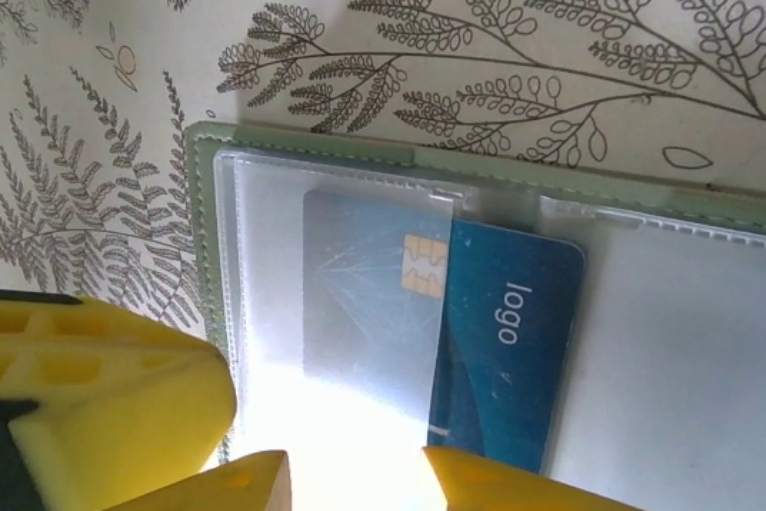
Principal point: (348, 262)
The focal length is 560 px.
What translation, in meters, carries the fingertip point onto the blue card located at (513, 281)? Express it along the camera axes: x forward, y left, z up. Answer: (0.000, -0.026, 0.033)
